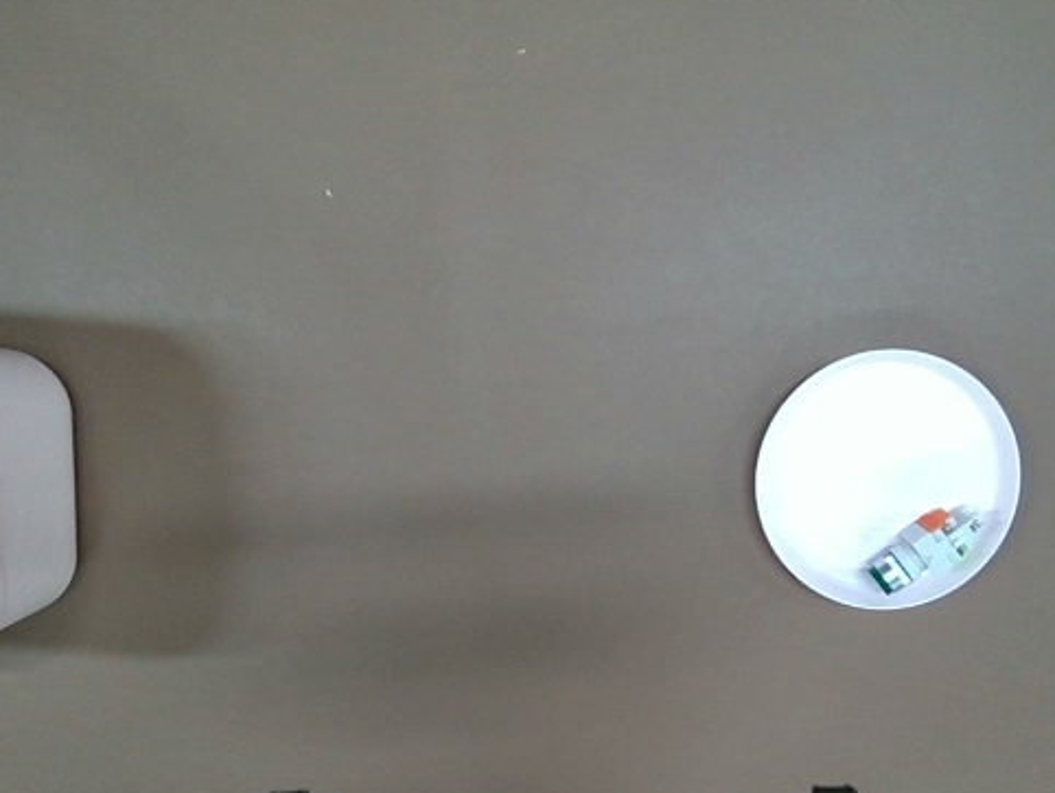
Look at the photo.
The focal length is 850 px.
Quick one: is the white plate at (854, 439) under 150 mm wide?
No.
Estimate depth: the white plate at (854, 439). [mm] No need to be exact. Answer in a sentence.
The estimated depth of the white plate at (854, 439) from the camera is 600 mm.
